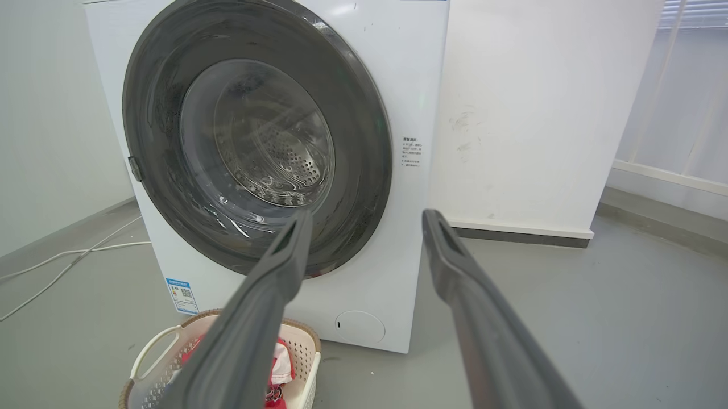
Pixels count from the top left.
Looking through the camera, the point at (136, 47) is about 42.8 cm away.
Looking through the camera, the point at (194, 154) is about 54.7 cm away.
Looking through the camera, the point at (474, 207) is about 108.2 cm away.
